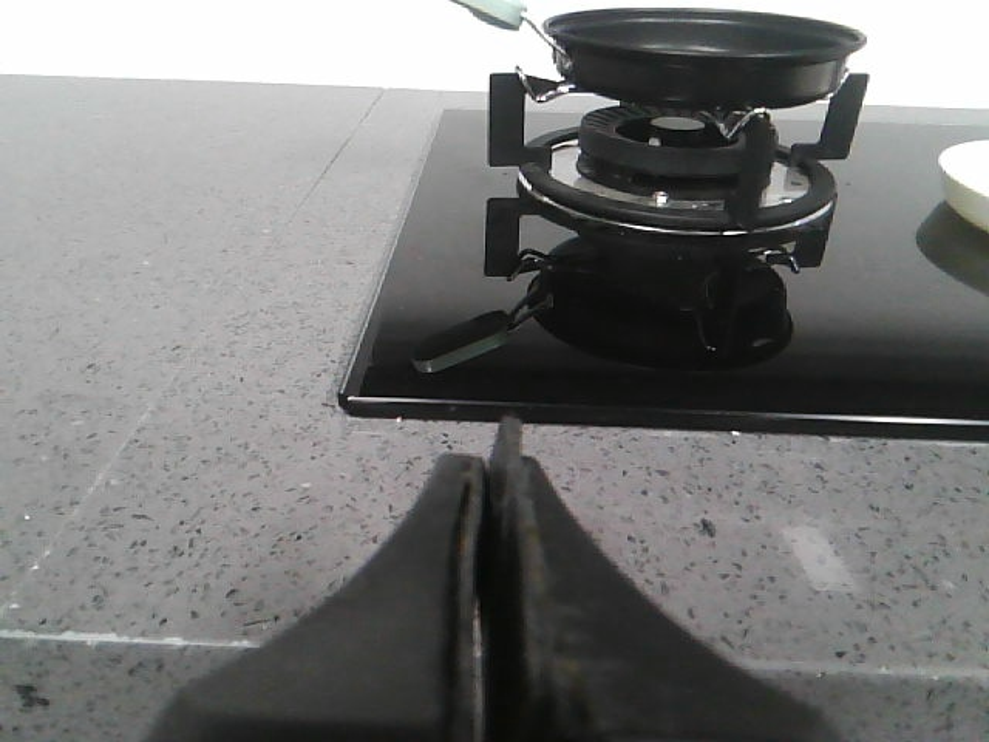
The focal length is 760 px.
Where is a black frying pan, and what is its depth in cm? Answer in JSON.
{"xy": [699, 61], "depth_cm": 33.9}
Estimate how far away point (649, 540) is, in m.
0.199
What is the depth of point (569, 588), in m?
0.080
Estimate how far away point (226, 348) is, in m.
0.279
